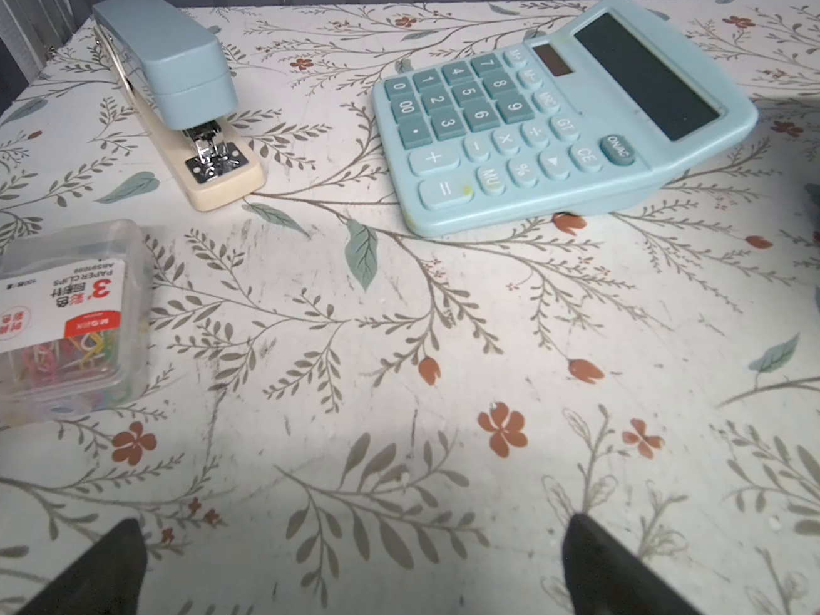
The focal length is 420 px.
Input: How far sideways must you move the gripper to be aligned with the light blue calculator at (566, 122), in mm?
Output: Right: 102 mm
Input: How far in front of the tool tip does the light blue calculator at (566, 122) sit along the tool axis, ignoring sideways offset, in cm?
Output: 15.1 cm
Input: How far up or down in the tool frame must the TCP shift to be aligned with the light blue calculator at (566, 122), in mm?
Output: Up: 68 mm
